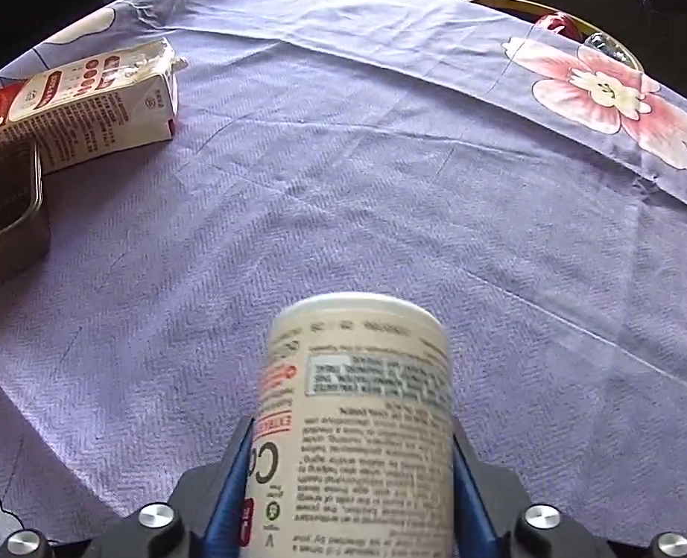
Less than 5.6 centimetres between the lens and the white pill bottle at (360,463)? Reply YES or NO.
NO
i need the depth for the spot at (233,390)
~13.2 centimetres
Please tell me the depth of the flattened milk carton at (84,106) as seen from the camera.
~17.7 centimetres
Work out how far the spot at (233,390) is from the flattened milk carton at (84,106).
~15.0 centimetres
